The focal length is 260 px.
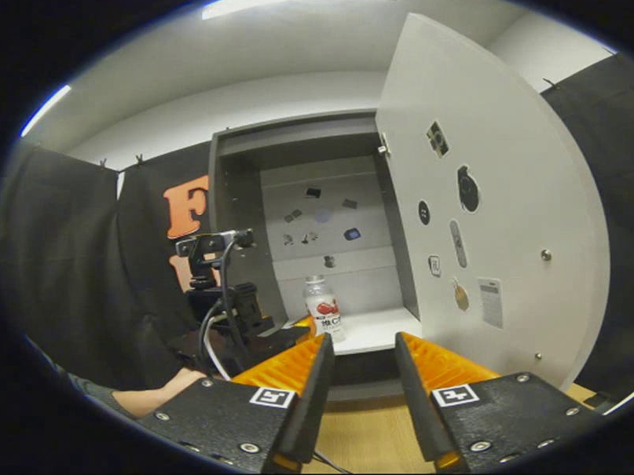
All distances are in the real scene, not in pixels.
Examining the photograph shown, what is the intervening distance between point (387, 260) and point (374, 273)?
73 mm

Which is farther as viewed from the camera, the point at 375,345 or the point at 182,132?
the point at 182,132

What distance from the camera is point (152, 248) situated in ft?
3.47

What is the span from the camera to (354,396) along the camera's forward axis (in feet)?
1.94

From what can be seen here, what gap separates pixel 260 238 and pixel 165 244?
646 millimetres

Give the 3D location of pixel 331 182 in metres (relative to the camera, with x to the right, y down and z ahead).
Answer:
(0.046, -0.220, 0.863)

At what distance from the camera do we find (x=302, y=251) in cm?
85.5

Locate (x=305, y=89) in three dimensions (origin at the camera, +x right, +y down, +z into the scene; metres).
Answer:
(-0.135, -1.191, 1.492)

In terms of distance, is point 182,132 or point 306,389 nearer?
point 306,389

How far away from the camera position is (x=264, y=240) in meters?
0.81

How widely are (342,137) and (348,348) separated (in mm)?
584

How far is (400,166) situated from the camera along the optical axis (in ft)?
1.35

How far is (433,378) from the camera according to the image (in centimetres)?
8.2

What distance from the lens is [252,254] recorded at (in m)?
0.68

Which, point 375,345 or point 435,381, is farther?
point 375,345

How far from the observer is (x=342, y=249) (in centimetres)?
86.1

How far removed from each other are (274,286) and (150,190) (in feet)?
2.99
